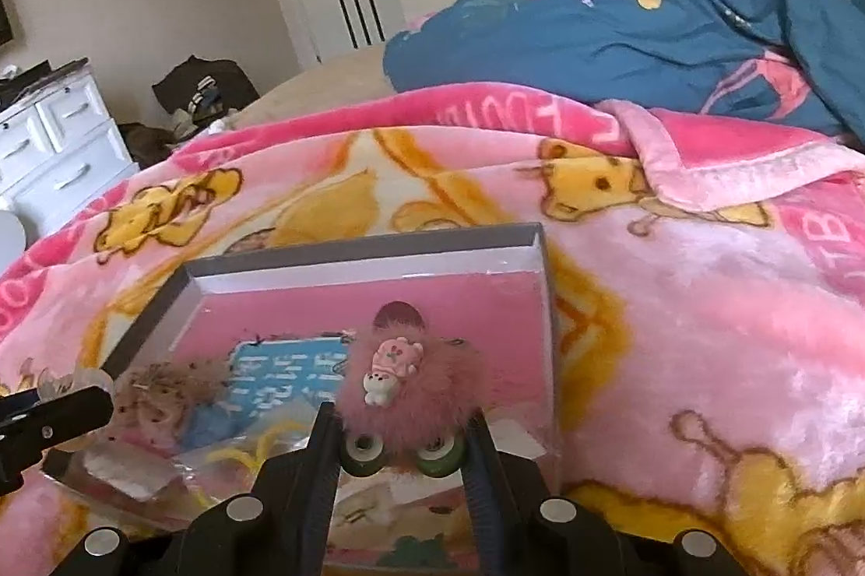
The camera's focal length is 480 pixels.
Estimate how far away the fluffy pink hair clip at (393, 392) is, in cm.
11.9
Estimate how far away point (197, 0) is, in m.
2.12
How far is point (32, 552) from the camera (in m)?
0.22
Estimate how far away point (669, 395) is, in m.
0.22
